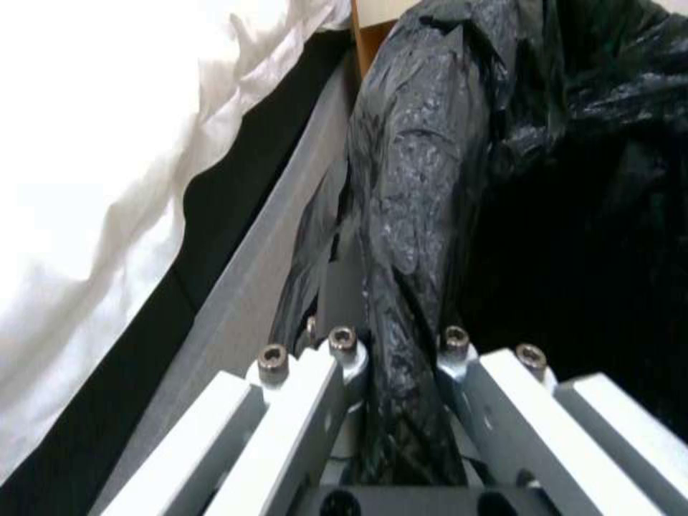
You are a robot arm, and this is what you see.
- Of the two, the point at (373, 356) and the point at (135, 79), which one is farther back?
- The point at (135, 79).
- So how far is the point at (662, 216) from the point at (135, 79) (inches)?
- 14.2 inches.
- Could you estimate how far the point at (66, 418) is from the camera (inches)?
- 11.8 inches.
